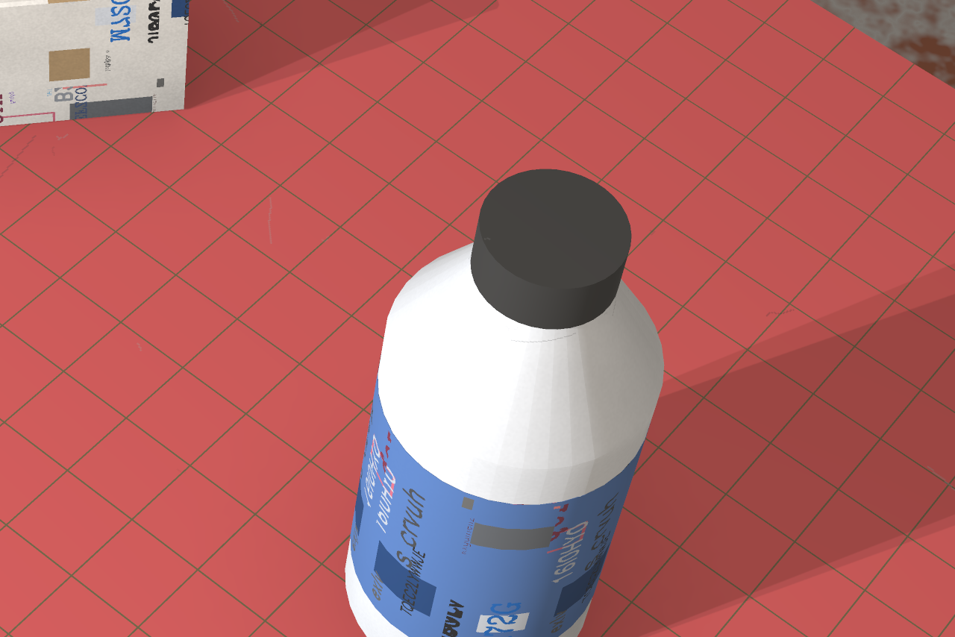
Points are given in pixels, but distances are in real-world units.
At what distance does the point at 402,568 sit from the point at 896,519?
0.141m

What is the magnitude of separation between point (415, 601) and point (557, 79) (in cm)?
19.7

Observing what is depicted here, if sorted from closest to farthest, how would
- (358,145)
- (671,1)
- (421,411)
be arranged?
(421,411)
(358,145)
(671,1)

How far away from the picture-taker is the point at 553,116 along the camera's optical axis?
664 mm

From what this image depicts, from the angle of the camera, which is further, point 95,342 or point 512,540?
point 95,342

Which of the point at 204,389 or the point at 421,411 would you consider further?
the point at 204,389

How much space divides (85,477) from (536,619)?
4.66 inches

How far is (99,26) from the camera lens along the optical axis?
0.614m

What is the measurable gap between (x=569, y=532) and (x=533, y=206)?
0.252 ft

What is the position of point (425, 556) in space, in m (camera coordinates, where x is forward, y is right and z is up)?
(0.514, -0.011, -0.051)

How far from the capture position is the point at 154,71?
2.073 ft

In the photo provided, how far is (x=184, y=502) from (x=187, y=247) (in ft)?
0.256

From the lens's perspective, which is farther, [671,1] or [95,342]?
[671,1]

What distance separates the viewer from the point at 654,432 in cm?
60.4

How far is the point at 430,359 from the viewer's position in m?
0.481

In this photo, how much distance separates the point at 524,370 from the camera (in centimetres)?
47.2

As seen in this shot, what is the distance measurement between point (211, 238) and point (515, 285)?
18.1 centimetres

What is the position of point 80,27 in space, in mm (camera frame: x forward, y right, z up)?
(612, -102, 74)

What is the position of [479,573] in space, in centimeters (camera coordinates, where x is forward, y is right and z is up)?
(51.2, 0.0, -5.4)

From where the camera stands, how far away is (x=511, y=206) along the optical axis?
0.467 meters

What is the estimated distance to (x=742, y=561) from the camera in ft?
1.915

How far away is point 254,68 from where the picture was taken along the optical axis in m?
0.660

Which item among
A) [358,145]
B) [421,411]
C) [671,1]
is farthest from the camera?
[671,1]
